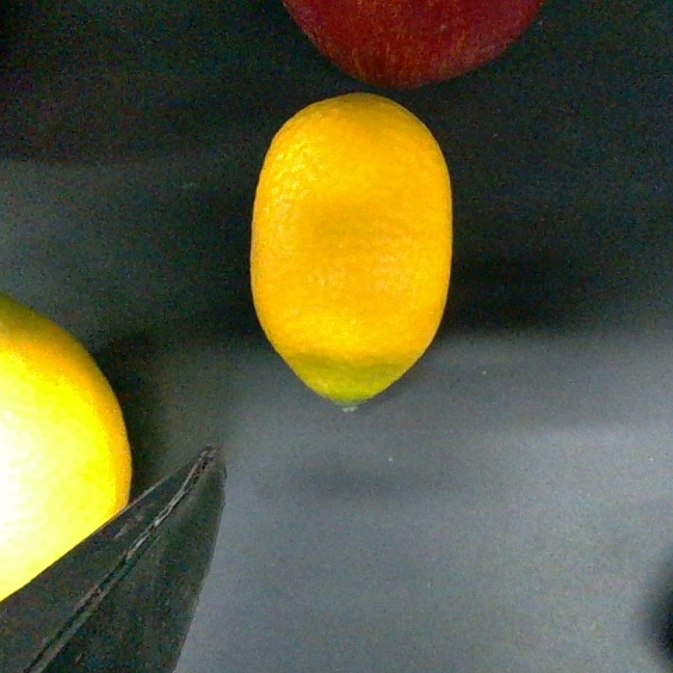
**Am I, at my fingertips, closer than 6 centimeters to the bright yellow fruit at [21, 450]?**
no

